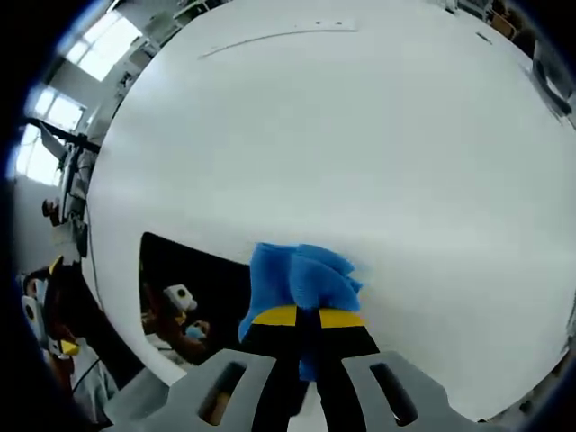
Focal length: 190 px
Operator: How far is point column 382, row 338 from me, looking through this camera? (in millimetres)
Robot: 118 mm or so.
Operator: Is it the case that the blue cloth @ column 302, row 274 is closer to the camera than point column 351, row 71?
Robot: yes
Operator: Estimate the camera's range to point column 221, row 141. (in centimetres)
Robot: Roughly 17.3 cm from the viewpoint.
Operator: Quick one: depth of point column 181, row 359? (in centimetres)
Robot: It's about 14.7 cm away.
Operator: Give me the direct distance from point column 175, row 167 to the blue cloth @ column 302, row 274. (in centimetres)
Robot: Close to 19.1 cm.
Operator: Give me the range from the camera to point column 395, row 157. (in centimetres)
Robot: 13.5 cm or so.
